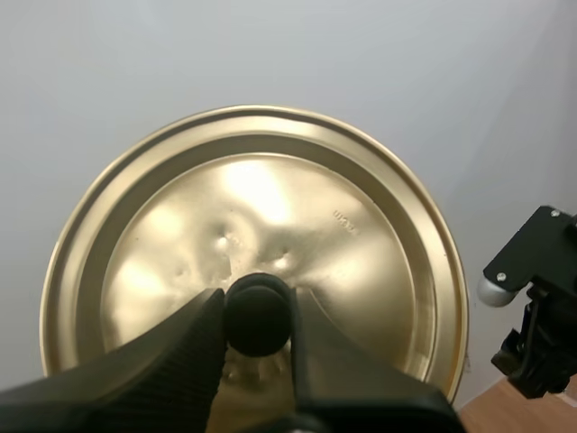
**Estimate the distance between the camera and point (215, 189).
A: 0.045 meters
B: 0.081 meters
C: 0.025 meters
D: 0.146 meters**
D: 0.146 meters

**Camera-to-gold lid @ (256, 258) range?
A: 0.143 meters
B: 0.305 meters
C: 0.651 meters**
A: 0.143 meters

**How far is the gold lid @ (256, 258) away from point (469, 170)?
A: 0.485 meters
B: 0.294 meters**
A: 0.485 meters

**Which has more distance from the camera: point (227, 149) or point (469, 170)?
A: point (469, 170)
B: point (227, 149)**
A: point (469, 170)

**I want the one farther from the camera, point (32, 167) or point (407, 318).
A: point (407, 318)
B: point (32, 167)**
B: point (32, 167)

**distance camera point (552, 201)
A: 0.332 meters
B: 0.602 meters**
B: 0.602 meters

**What's the depth to point (244, 281)?
A: 0.127 meters
B: 0.018 meters
C: 0.066 meters
D: 0.034 meters**
A: 0.127 meters

